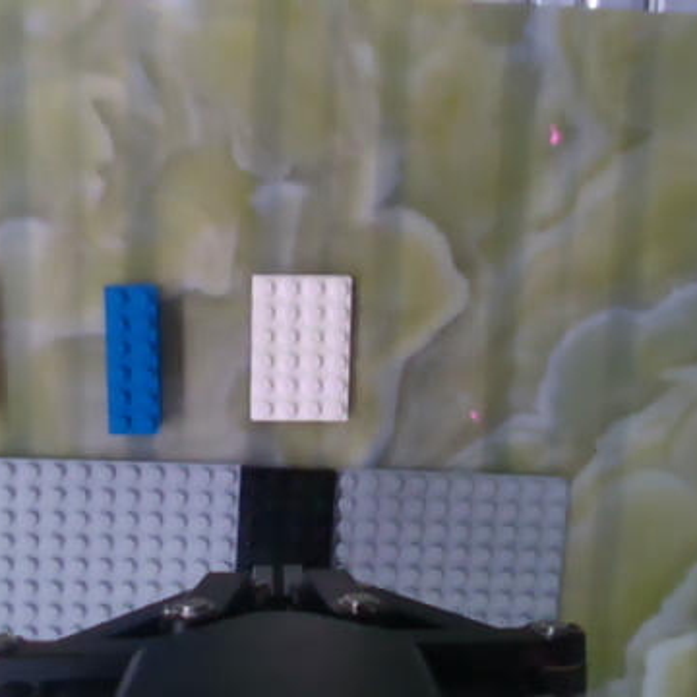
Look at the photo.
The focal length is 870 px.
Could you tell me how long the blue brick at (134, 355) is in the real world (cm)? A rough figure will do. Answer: About 4 centimetres
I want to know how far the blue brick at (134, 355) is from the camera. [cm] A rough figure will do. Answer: About 25 centimetres
